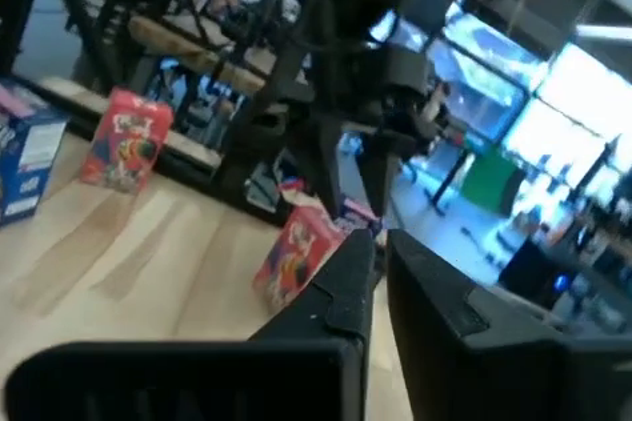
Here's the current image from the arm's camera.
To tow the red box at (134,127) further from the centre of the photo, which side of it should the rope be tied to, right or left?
left
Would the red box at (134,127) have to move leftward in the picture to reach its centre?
no
